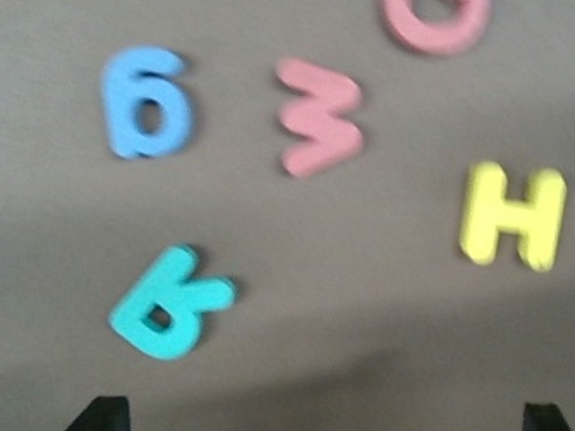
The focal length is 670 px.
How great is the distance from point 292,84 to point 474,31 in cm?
6.0

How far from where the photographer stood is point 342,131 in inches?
8.17

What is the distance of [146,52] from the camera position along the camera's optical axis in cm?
20.6

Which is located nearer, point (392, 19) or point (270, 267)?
point (392, 19)

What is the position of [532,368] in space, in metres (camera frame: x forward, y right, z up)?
(0.227, 0.086, -0.054)

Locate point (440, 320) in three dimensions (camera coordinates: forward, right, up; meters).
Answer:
(0.225, 0.052, -0.036)

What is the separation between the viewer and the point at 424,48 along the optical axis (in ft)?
0.67

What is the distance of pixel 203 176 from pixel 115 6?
0.06 meters

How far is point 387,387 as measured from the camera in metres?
0.23

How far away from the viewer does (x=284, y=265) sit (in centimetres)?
22.3

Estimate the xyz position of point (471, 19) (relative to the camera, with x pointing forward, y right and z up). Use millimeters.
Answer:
(201, 57, 61)

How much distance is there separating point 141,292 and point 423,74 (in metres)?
0.11

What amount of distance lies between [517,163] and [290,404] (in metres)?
0.11

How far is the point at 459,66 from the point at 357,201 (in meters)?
0.06

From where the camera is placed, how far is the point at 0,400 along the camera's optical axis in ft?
0.76

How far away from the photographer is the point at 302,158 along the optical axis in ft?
0.69

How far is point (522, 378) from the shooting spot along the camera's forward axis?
22.7 cm

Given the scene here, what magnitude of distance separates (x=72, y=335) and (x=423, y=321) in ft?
0.38

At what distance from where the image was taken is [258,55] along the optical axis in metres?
0.21
